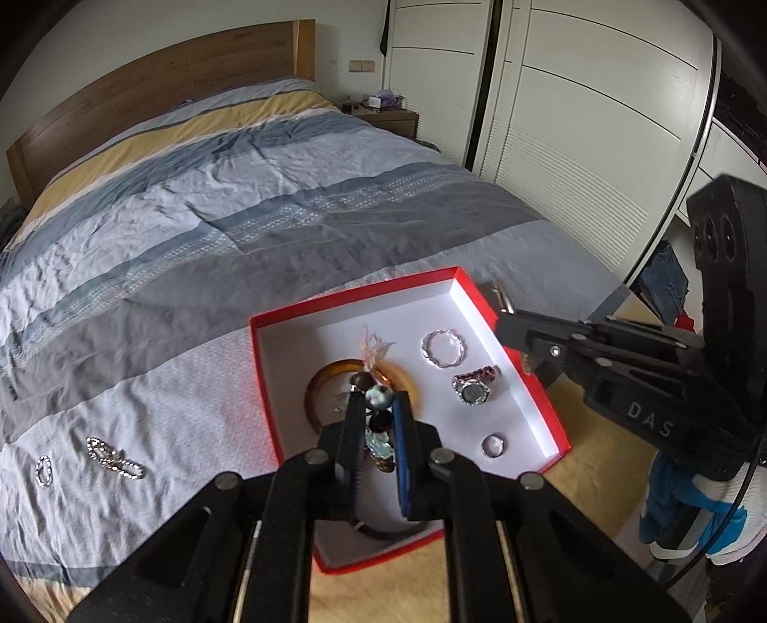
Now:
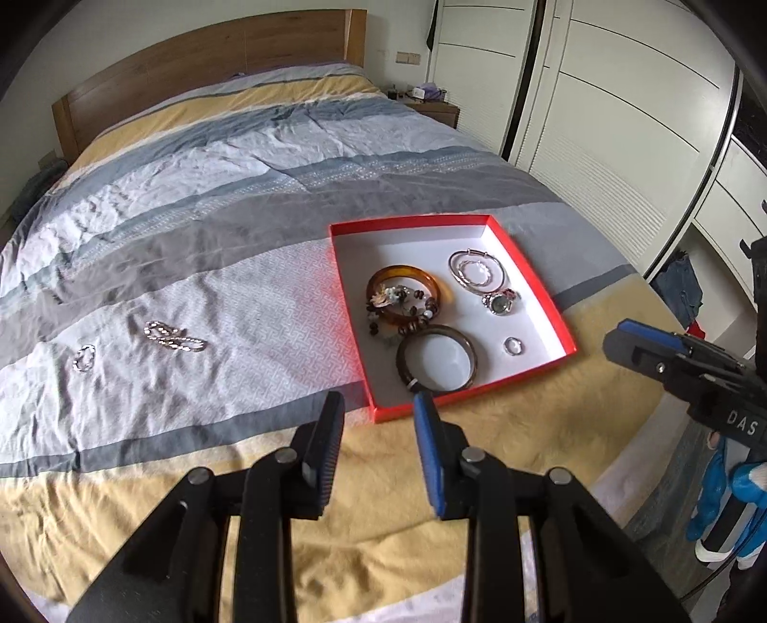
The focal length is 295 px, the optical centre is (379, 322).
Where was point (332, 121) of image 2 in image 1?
[277, 147]
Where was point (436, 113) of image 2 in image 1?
[393, 122]
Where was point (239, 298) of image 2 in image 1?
[168, 414]
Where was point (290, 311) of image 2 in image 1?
[220, 435]
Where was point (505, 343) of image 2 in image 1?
[482, 443]
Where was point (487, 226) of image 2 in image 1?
[455, 281]
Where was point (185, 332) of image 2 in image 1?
[123, 454]
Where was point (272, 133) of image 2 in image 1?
[210, 170]
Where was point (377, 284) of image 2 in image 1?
[318, 389]
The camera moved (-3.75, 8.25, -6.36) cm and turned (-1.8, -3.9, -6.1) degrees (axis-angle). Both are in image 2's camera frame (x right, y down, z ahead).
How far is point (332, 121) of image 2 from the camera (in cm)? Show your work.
Match in image 1: (277, 147)
Lens distortion: too large to triangulate
Depth by eye ≈ 70.6 cm
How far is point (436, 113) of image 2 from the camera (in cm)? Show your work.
Match in image 1: (393, 122)
Lens distortion: too large to triangulate
Depth by eye ≈ 135.4 cm
